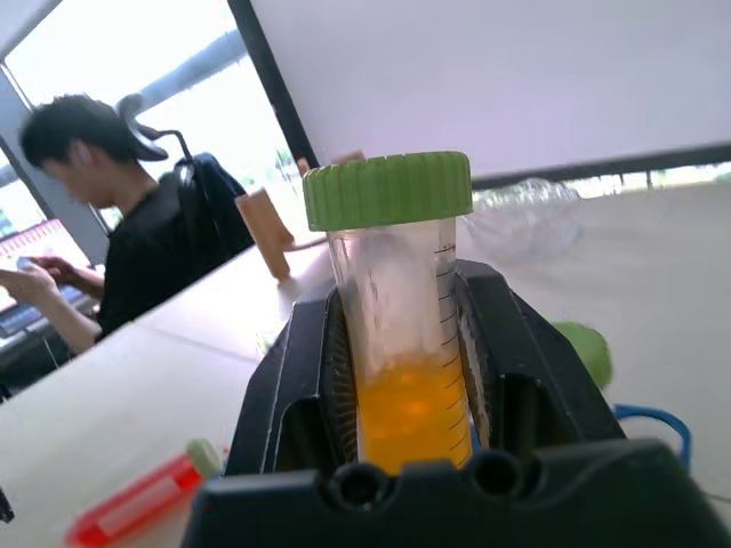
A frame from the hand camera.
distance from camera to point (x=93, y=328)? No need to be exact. around 98 centimeters
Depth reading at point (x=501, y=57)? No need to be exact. around 65 centimeters
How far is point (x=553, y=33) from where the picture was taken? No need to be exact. around 59 centimeters
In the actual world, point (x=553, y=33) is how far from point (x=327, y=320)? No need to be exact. around 66 centimeters
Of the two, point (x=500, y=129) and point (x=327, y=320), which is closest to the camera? point (x=327, y=320)
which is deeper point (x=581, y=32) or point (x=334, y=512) point (x=581, y=32)
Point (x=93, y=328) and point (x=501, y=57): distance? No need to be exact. around 96 centimeters
